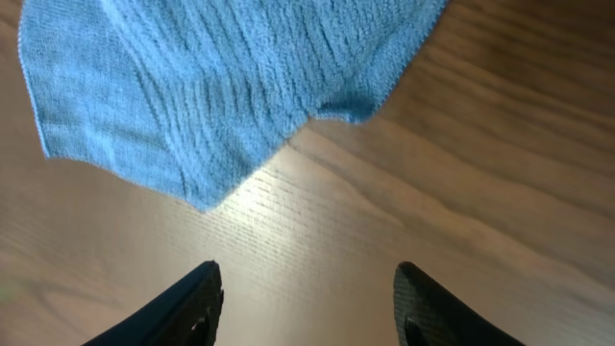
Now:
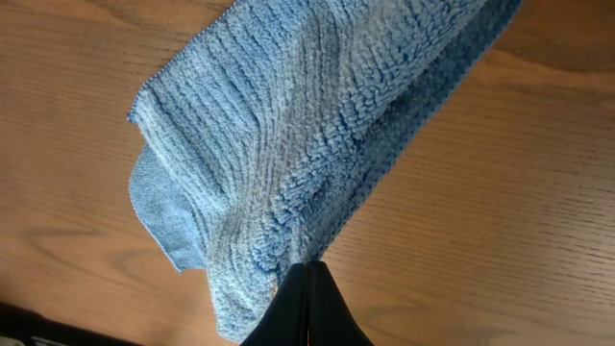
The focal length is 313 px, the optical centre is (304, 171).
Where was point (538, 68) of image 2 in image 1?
[601, 286]
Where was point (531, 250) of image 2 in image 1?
out of view
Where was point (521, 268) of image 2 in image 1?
out of view
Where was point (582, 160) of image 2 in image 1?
out of view
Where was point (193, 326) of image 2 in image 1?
out of view
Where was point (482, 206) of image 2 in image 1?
out of view
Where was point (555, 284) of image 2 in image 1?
out of view
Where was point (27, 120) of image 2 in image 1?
[96, 194]
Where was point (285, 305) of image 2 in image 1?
on the gripper
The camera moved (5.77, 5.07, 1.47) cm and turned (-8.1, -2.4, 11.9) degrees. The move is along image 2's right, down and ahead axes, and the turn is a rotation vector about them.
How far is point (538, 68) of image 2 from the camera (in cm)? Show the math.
Same point in image 1: (601, 286)
Lens distortion: small
Without the rotation = (601, 286) rotated by (8.1, 2.4, -11.9) degrees = (631, 177)
Disparity in y = 177 - 68 = 109 px
Pixels from centre = 177 - 171 = 6 px
Depth = (focal length · move down - pixels from centre · move ahead) / disparity = (313 · 5.07 - 6 · 1.47) / 109 = (1586.91 - 8.82) / 109 = 1578.09 / 109 = 14.5 cm
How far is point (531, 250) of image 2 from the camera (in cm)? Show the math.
Same point in image 1: out of view, so can't triangulate
Estimated depth ≈ 19.8 cm
